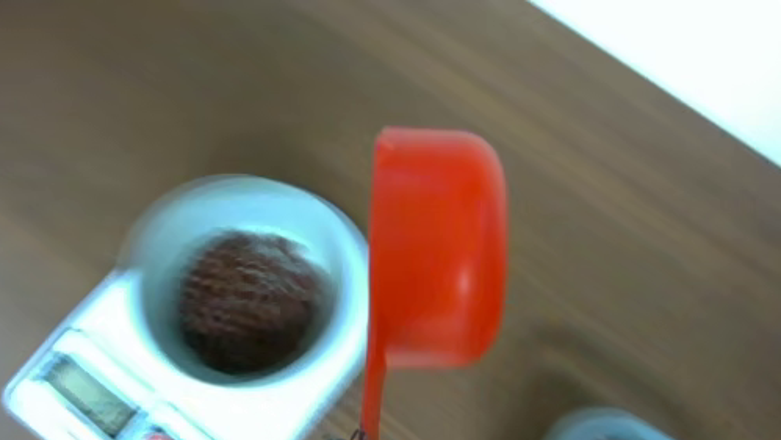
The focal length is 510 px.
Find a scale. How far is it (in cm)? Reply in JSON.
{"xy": [177, 432], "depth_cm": 31.0}
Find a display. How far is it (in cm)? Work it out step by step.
Pixel: (75, 384)
Opposite edges: (52, 368), (124, 425)
Size in the image = √((124 − 52)² + (425 − 368)²) = 92 px
Physical size ≈ 5.8 cm
Distance = focal length × physical size / size in the image = 510 × 5.8 / 92 = 32.2 cm
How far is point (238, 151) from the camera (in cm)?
39.1
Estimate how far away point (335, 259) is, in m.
0.32
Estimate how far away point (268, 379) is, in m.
0.28
